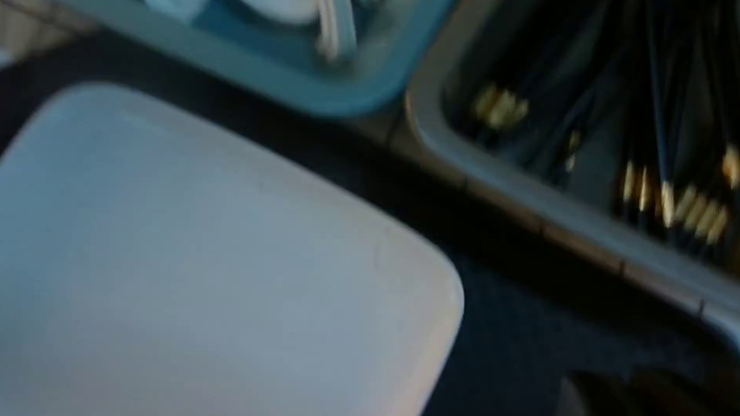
Q: Tell me the distance from the viewpoint to the spot at pixel (291, 296).
A: Roughly 35 cm.
Q: Tell me the distance from the viewpoint to the tray at (532, 320).
A: Roughly 36 cm.
Q: Tell me the distance from the viewpoint to the spot at pixel (456, 108).
A: Roughly 34 cm.
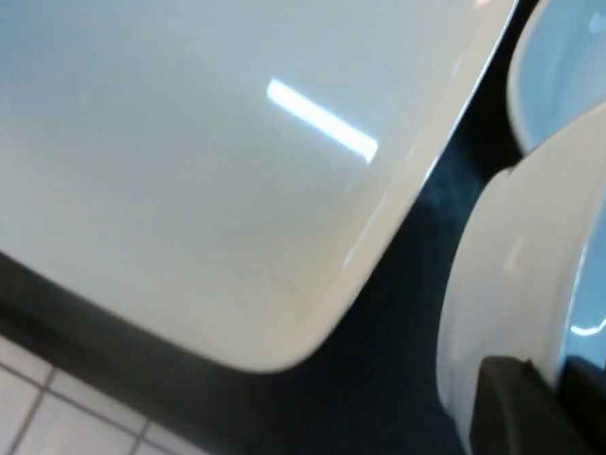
Q: Tell me the distance from the viewpoint to the plate at (164, 156).
A: Roughly 27 cm.
Q: Tell me the distance from the viewpoint to the spot at pixel (368, 139).
A: Roughly 28 cm.
Q: Tell me the distance from the viewpoint to the spot at pixel (186, 180).
A: Roughly 27 cm.
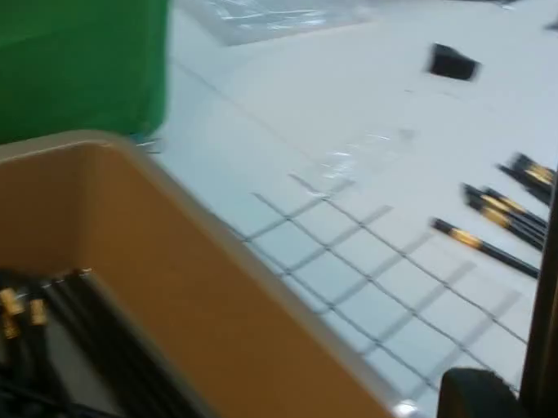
Q: Tell me the distance from the viewpoint to the spot at pixel (194, 267).
A: Roughly 41 cm.
Q: Tell me the distance from the viewpoint to the brown bin at (215, 301).
A: Roughly 40 cm.
Q: Tell me the distance from the viewpoint to the spot at pixel (382, 42).
A: Roughly 85 cm.
